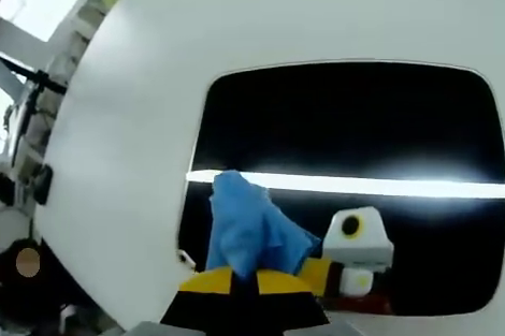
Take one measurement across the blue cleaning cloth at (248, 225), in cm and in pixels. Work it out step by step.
Real span: about 4.7 cm
Endpoints: (213, 223), (304, 229)
Span in the image = sqrt((304 - 213)^2 + (229 - 223)^2) = 91 px
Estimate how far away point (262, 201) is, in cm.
11.4
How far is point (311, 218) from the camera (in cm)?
12.1
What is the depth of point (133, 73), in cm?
28.2
